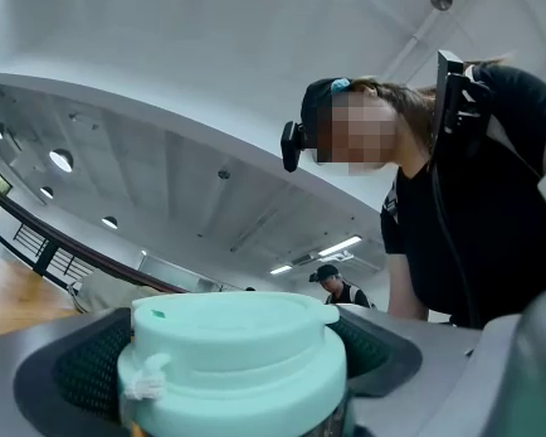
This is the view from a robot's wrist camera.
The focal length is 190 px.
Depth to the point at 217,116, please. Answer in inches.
Approx. 56.5 in

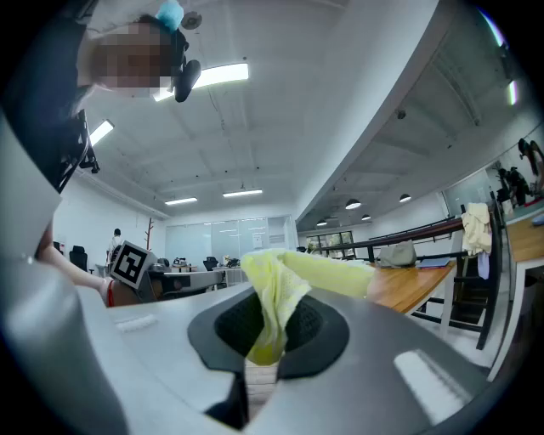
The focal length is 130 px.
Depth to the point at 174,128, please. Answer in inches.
Approx. 87.2 in

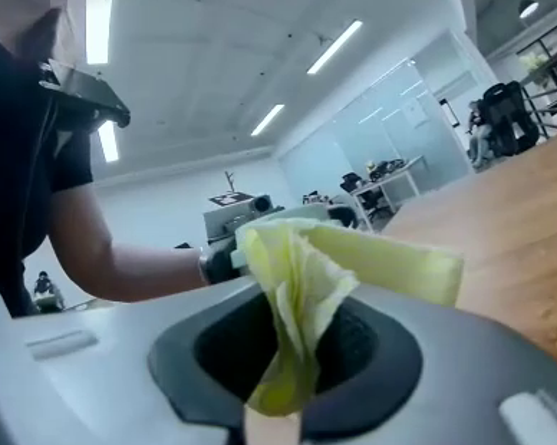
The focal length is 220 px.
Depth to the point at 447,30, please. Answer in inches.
Approx. 78.4 in

